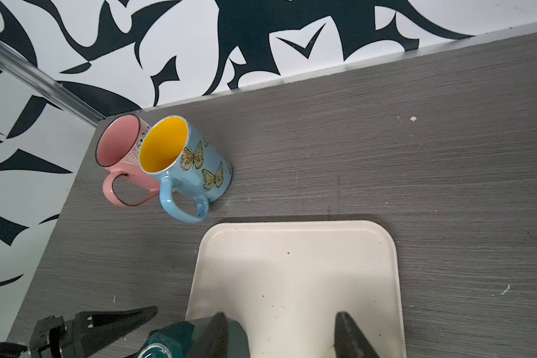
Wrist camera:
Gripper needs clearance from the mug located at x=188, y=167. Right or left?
Right
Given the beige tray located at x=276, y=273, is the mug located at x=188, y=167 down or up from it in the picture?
Up
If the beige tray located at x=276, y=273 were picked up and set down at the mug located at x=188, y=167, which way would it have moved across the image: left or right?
Left
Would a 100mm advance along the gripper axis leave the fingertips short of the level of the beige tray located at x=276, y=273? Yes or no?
Yes
